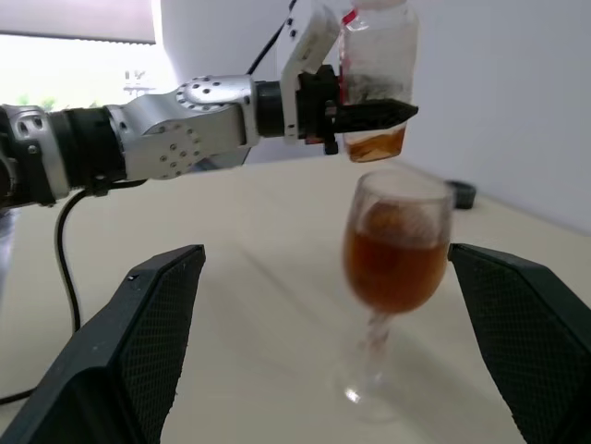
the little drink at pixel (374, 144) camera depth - 32.0 cm
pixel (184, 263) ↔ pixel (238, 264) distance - 36.7 cm
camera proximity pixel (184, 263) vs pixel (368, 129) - pixel (184, 263)
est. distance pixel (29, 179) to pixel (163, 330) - 22.6 cm
